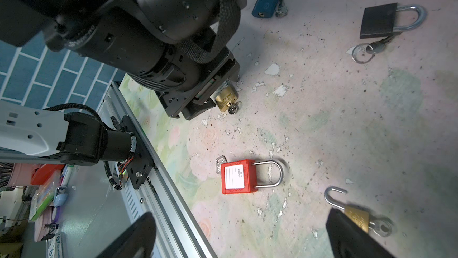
Operator: If a left-to-right scan line sweeps across the photo, does it pass the gripper before or after the black padlock at [377, 20]?
Robot: before
Operator: To centre the black padlock at [377, 20], which direction would be counterproductive to pan, left or right?
Robot: left
Operator: Which is safer from a crop that removes the bottom part of the photo, the black padlock at [377, 20] or the key at [232, 108]?
Robot: the black padlock
